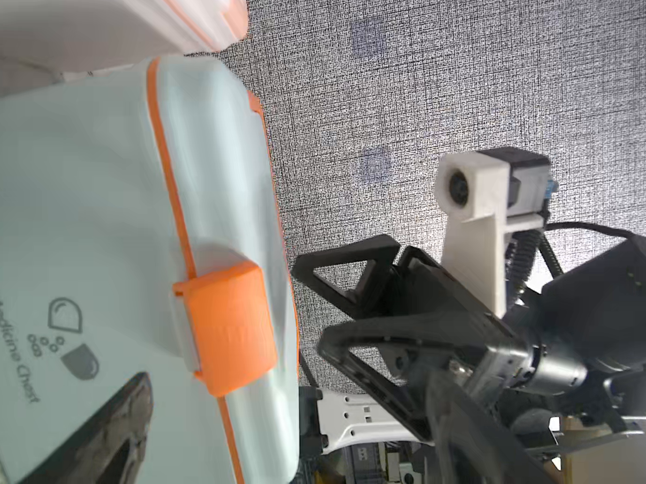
**Right or left: which way to slide the gripper toward the small orange latch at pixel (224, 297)? Tell me briefly.**
Left for the small orange latch.

**How far is the small orange latch in front of your fingers, counting only the direction they point? Give it in centimetres. Tell me briefly.**
3.2 cm more.

